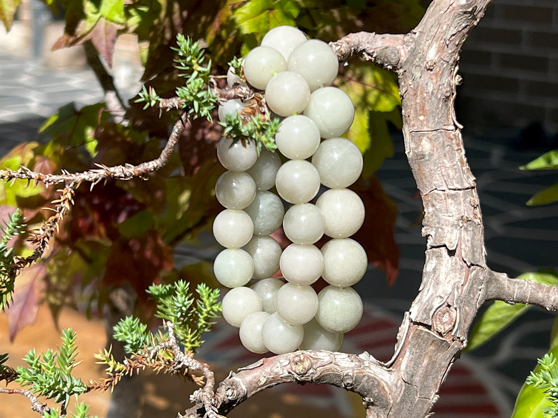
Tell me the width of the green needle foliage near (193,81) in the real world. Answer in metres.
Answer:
0.015
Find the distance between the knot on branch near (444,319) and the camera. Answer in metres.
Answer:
0.214
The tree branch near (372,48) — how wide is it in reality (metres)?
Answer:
0.007
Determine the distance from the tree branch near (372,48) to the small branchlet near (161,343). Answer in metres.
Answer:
0.085
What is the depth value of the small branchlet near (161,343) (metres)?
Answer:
0.212
